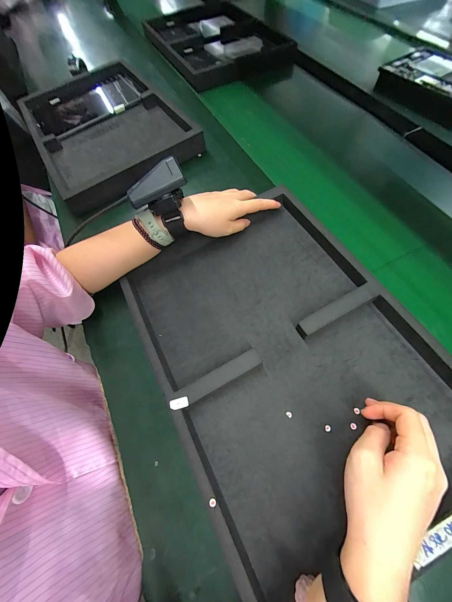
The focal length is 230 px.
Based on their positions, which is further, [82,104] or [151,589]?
[82,104]

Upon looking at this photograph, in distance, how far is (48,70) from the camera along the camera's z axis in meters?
1.066

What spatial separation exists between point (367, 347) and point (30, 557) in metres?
0.368

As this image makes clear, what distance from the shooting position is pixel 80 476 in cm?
24.3

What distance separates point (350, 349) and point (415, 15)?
4.199 feet

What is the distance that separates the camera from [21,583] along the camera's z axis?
165mm

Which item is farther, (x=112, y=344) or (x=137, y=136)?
(x=137, y=136)

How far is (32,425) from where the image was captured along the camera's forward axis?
216 millimetres

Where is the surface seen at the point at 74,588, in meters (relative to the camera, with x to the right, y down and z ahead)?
(-0.117, 0.221, 0.178)

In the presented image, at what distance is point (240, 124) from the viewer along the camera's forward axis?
555 millimetres

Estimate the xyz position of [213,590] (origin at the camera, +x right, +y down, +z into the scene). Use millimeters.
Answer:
(-12, 278, 222)

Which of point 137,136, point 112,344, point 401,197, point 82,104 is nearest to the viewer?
point 112,344

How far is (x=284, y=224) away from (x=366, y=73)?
787 millimetres

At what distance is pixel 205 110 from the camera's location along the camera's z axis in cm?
53.7

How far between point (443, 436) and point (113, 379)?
389 millimetres

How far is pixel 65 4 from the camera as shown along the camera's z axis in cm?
92.4

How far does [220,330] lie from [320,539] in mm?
231

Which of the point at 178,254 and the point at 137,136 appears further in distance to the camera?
the point at 137,136

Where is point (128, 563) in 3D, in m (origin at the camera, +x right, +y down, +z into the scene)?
(-0.100, 0.269, 0.238)

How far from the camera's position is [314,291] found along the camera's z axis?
32.2cm

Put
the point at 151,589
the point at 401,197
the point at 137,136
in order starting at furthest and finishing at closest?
the point at 137,136 > the point at 401,197 > the point at 151,589

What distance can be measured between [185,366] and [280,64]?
790mm

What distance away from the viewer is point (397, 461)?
17.6cm
